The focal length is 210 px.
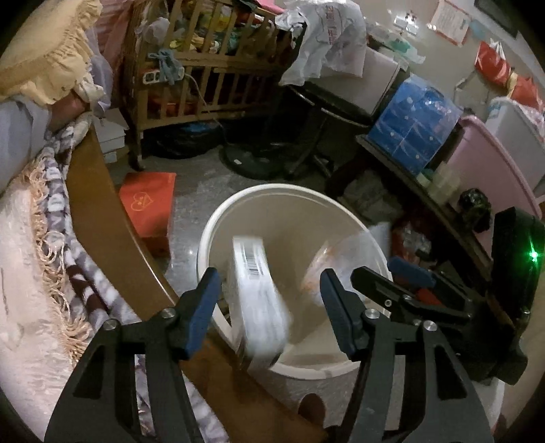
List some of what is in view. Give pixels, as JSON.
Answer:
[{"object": "barcode", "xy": [251, 259]}]

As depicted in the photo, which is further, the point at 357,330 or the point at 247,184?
the point at 247,184

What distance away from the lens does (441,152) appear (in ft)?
1.986

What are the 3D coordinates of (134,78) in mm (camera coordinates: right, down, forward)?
(-557, -593, 579)

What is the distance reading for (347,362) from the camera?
174 mm

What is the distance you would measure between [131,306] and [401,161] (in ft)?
2.992

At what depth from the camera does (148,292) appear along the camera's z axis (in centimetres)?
15.8

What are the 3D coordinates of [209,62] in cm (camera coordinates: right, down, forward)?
(-25.8, -68.6, 68.0)

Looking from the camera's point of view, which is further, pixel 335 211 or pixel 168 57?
pixel 168 57

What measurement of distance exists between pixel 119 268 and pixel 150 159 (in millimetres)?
933

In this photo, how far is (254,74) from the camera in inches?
34.87

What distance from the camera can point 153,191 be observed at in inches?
26.04

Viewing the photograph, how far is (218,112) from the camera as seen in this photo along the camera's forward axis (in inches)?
37.37

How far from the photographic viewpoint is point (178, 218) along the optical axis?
0.766 metres

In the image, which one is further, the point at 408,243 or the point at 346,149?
the point at 346,149

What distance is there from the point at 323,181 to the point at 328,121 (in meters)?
0.370

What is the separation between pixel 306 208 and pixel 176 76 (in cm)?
73.4

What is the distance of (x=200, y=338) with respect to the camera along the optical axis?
78mm
